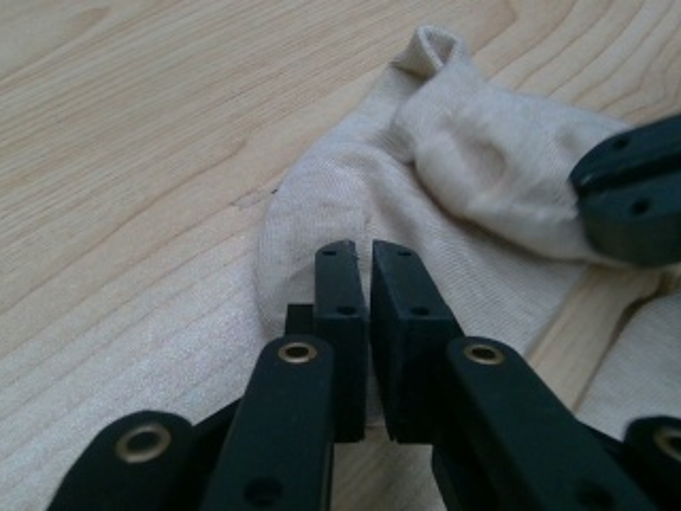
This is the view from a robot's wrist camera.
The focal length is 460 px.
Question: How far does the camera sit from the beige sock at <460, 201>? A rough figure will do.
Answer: About 108 mm

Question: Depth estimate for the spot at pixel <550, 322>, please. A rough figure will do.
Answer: About 111 mm

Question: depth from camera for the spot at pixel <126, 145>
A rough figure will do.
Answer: About 139 mm

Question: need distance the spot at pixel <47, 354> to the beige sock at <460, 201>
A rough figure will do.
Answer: About 102 mm

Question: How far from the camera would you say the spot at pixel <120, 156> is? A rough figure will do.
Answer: About 136 mm

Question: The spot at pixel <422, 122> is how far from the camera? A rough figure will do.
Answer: About 124 mm

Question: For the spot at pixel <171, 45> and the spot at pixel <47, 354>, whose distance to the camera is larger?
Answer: The spot at pixel <171, 45>

